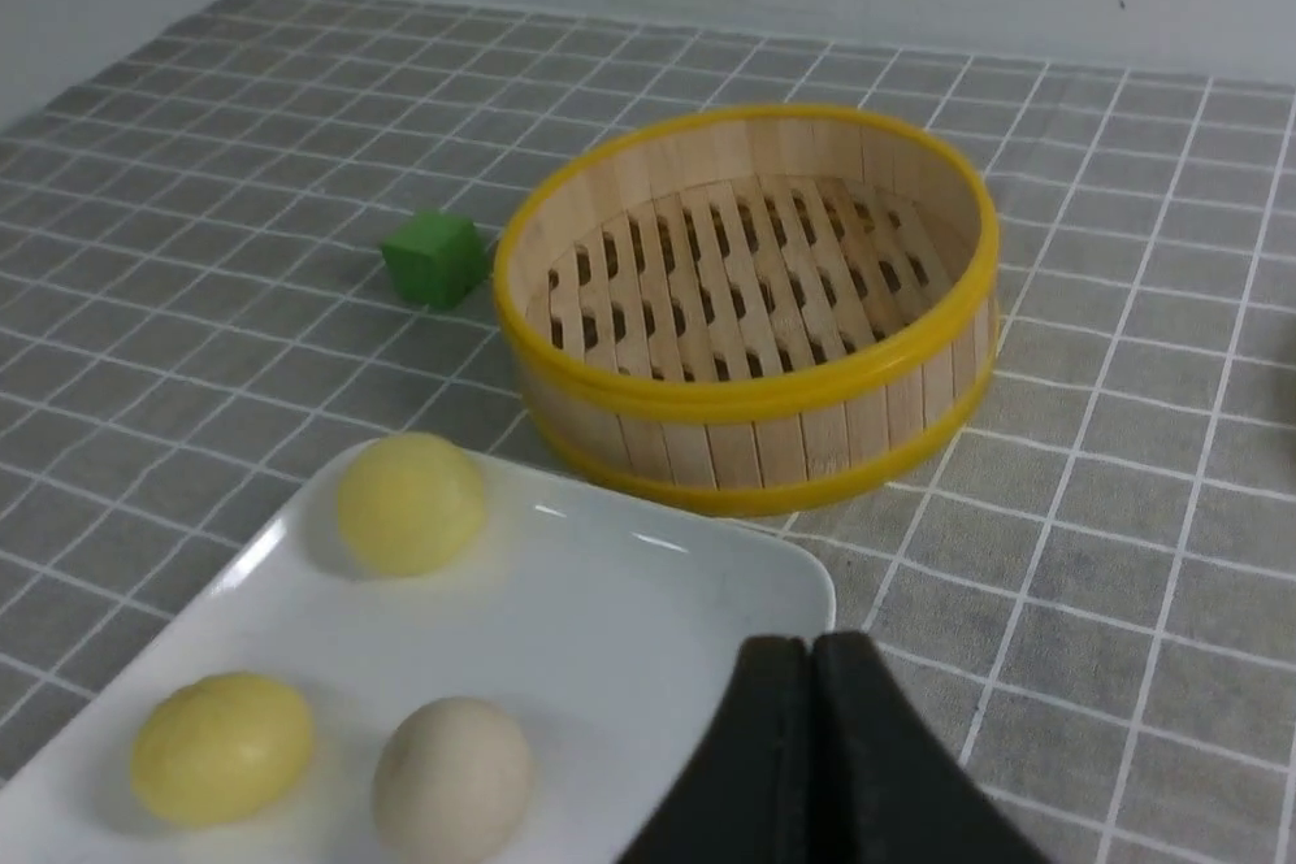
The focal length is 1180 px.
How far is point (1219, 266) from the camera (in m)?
0.562
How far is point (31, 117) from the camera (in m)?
0.848
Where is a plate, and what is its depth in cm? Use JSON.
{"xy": [585, 619], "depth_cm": 44.1}
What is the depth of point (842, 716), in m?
0.096
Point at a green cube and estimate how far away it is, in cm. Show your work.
Position in the image: (436, 257)
Edges: (397, 291), (474, 228)
Apparent size = sqrt((474 - 397)^2 + (291 - 228)^2) = 99 px
Real size ≈ 5.3 cm
Distance = focal length * real size / apparent size = 1180 * 5.3 / 99 = 63.2 cm
